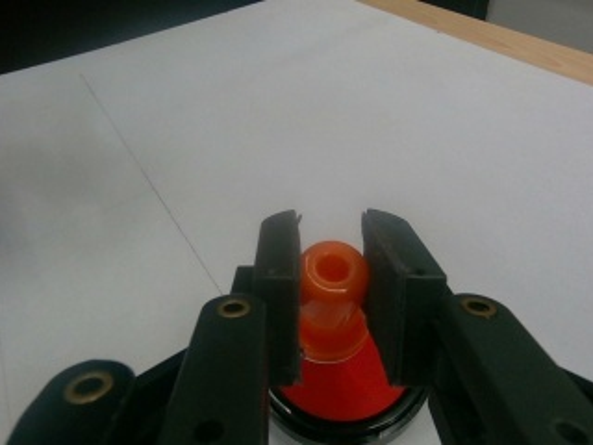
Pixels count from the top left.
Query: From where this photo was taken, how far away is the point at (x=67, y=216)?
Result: 233 millimetres
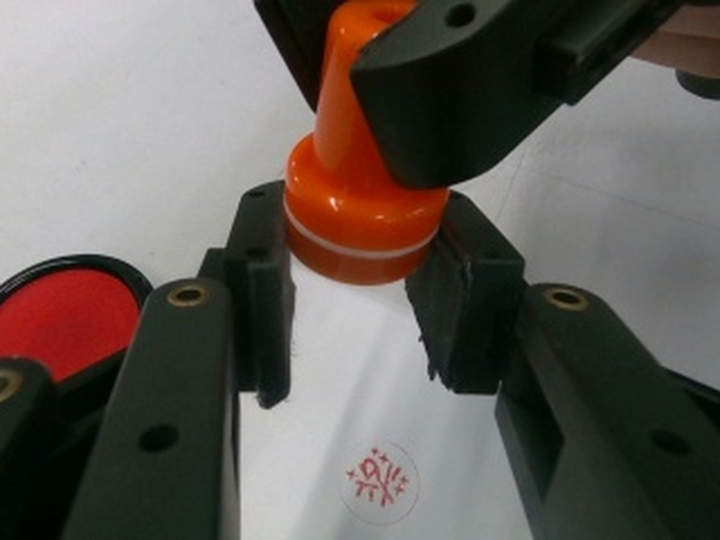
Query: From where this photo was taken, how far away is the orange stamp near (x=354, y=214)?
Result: 74 millimetres
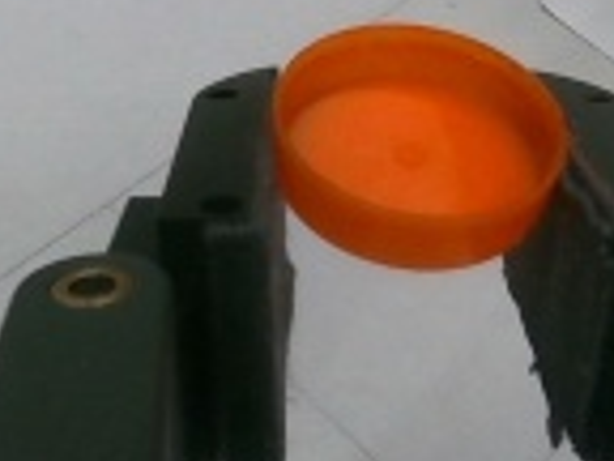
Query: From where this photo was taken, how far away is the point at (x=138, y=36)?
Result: 208 millimetres
